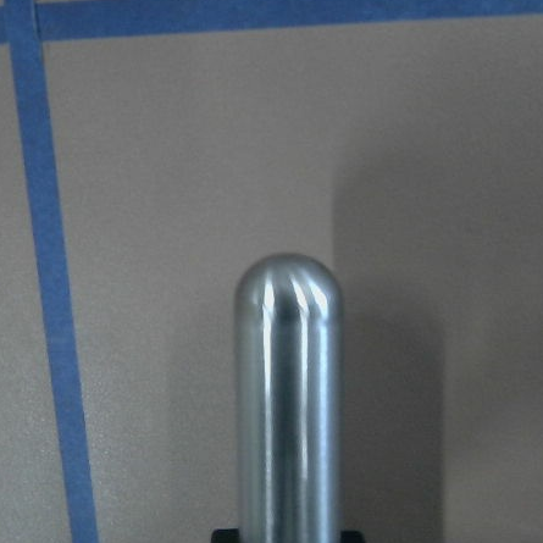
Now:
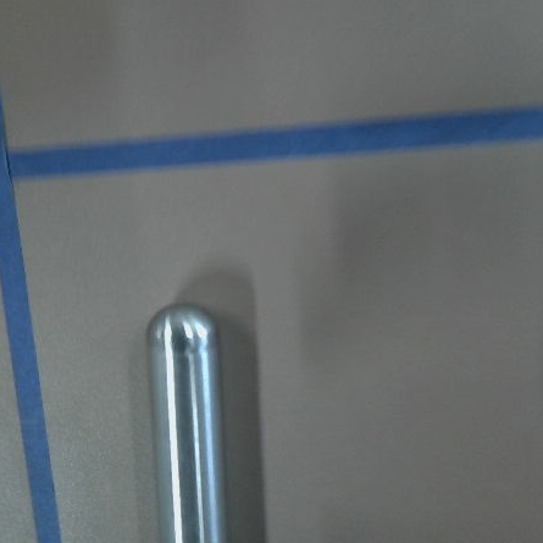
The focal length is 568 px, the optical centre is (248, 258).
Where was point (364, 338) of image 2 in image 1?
[472, 261]
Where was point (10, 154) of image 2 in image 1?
[40, 7]
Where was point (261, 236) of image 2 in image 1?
[354, 124]
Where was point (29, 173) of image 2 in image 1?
[64, 33]
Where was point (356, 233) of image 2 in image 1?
[478, 126]
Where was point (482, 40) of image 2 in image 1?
out of view
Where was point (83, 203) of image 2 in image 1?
[129, 74]
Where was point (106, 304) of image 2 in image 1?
[153, 204]
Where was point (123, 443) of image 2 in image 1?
[165, 372]
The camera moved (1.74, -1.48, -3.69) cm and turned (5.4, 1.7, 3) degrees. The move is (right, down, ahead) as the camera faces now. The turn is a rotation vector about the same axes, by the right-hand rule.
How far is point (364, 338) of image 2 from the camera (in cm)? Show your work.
Match in image 1: (472, 261)
Lens distortion: small
With the camera's turn undone = (472, 261) rotated by (-5.4, -1.7, -3) degrees = (455, 303)
Parallax in x = 455 − 364 = 91 px
Pixels from centre = 455 − 248 = 207 px
Depth = (focal length × move right − pixels from centre × move ahead) / parallax = (568 × 1.74 − 207 × (-3.69)) / 91 = (988.32 − (-763.83)) / 91 = 1752.15 / 91 = 19.3 cm
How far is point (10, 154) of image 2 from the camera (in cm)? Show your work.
Match in image 1: (40, 7)
Lens distortion: small
With the camera's turn undone = (40, 7) rotated by (-5.4, -1.7, -3) degrees = (17, 77)
Parallax in y = 77 − 154 = -77 px
Pixels from centre = 77 − 258 = -181 px
Depth = (focal length × move down − pixels from centre × move ahead) / parallax = (568 × (-1.48) − (-181) × (-3.69)) / (-77) = (-840.64 − 667.89) / (-77) = -1508.53 / (-77) = 19.6 cm
